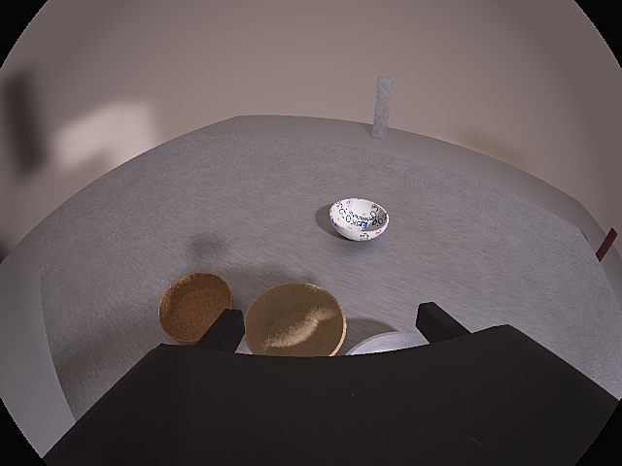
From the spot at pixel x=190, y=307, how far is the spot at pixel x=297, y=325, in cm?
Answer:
12.8 centimeters.
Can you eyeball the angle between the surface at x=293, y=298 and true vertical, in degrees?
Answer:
27°.
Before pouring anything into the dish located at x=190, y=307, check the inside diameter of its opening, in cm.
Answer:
8.7 centimeters.
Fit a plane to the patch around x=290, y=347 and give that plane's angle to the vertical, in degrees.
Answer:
90°.
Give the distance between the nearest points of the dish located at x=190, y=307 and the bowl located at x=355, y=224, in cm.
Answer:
15.6 centimeters.
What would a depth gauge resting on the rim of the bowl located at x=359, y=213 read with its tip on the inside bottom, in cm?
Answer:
3.1 centimeters.
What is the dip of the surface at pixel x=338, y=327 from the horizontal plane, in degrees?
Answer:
64°.
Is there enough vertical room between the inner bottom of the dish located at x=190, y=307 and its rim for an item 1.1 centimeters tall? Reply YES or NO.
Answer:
YES.
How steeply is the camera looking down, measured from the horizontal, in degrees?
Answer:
40°.
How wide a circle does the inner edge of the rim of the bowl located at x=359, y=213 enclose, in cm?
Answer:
8.1 centimeters.
